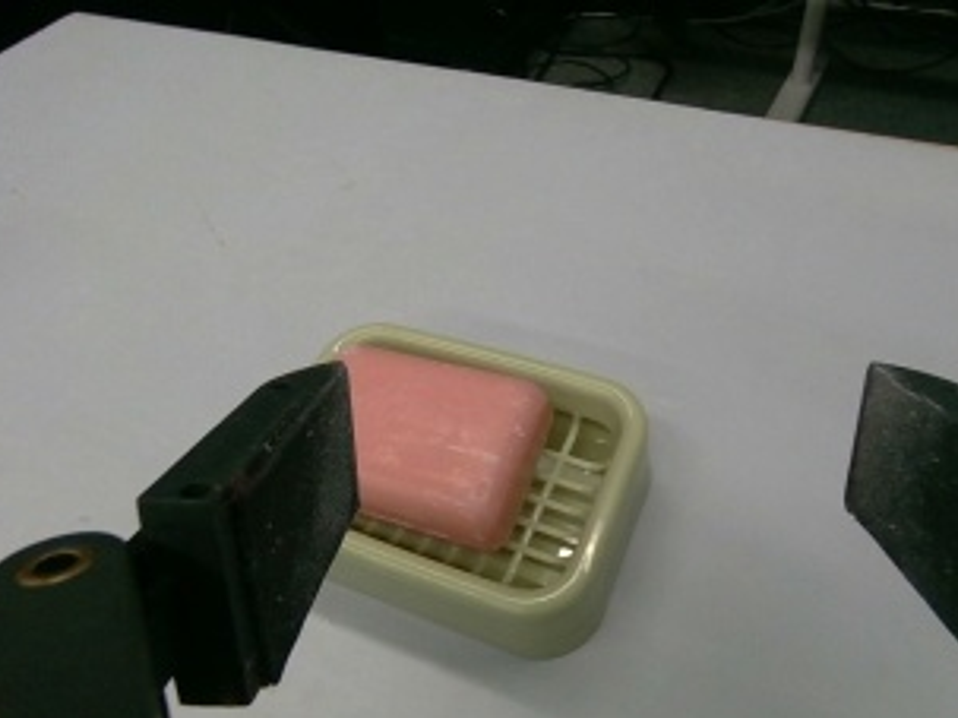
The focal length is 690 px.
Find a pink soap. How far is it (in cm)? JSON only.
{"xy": [450, 419], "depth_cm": 20.9}
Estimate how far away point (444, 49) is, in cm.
139.5
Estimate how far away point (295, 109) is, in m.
0.418
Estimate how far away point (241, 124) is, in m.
0.414
